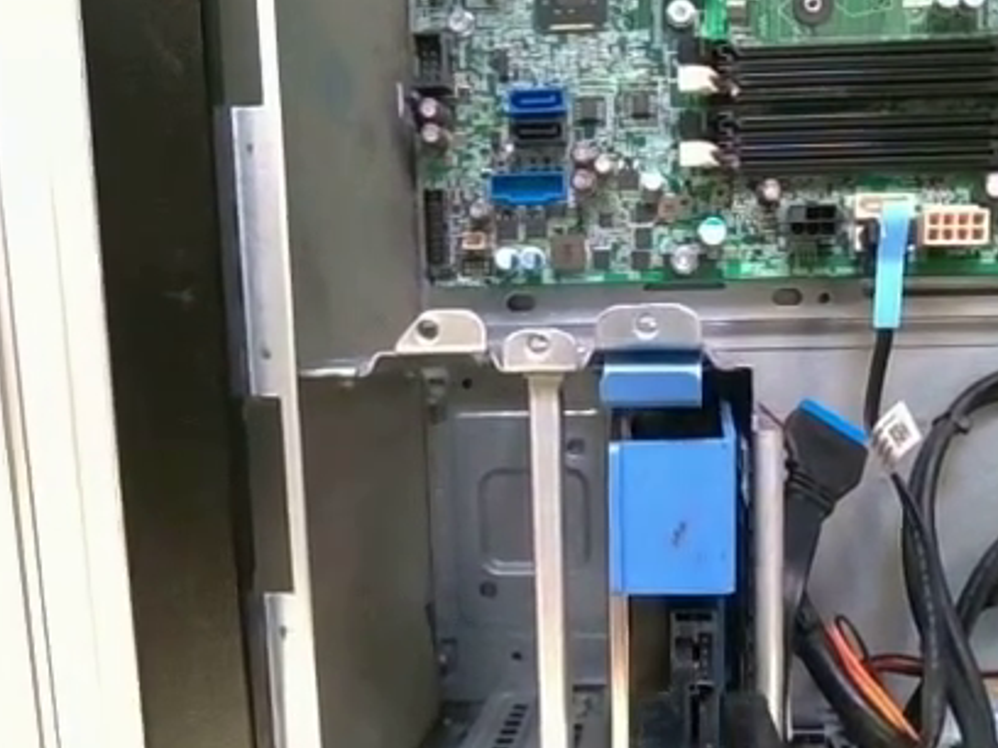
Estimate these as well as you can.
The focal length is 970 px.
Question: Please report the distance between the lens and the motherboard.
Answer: ~27.3 cm

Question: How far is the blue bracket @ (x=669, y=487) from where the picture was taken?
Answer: ~16.4 cm

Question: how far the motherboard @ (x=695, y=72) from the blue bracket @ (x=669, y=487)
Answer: ~15.9 cm

